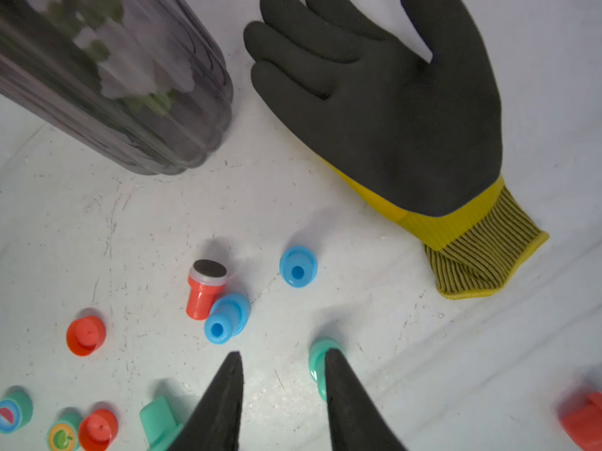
Answer: to be horizontally centred in the photo, the work glove at [400, 119] moves left.
The correct sideways move for the gripper to line up with the red cap at [87, 329] is to the left.
In image terms, the vertical direction the work glove at [400, 119] must move to reach the red cap at [87, 329] is down.
